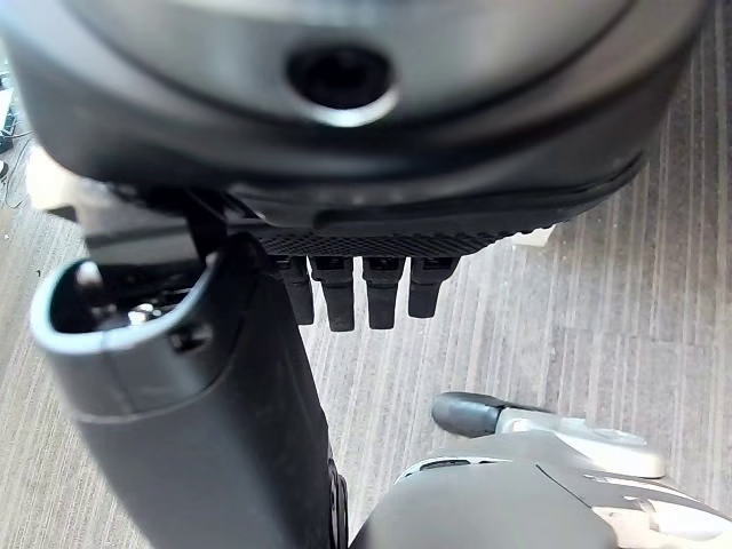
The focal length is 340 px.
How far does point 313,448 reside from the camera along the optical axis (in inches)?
3.12

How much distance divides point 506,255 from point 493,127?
2.002 ft

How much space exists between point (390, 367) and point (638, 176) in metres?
0.530

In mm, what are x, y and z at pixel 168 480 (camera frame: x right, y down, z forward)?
(-32, 32, 56)

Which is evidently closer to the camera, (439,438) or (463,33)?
(463,33)

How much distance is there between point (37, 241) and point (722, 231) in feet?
4.903

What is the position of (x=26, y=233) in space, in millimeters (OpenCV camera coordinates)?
(-939, -149, 954)

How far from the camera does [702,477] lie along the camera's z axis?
1.609ft

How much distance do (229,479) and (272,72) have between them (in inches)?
2.50

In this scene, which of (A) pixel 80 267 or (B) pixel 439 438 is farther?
(B) pixel 439 438

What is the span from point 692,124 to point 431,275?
0.707m

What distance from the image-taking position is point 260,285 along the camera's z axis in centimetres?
6.5

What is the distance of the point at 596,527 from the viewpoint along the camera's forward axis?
12.6 centimetres

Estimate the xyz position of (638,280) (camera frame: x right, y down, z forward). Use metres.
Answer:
(0.435, -0.011, 0.547)

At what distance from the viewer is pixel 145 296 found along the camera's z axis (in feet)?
0.198

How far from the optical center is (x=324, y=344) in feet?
2.282

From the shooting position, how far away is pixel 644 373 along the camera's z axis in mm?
528

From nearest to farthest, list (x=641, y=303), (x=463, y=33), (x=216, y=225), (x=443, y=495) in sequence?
(x=463, y=33) → (x=216, y=225) → (x=443, y=495) → (x=641, y=303)

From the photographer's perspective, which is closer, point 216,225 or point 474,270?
point 216,225

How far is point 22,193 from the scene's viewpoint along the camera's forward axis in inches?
39.14

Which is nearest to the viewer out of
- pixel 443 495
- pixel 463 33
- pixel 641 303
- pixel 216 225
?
pixel 463 33

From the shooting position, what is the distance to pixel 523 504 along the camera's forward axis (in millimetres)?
139

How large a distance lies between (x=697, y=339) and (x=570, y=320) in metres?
0.172
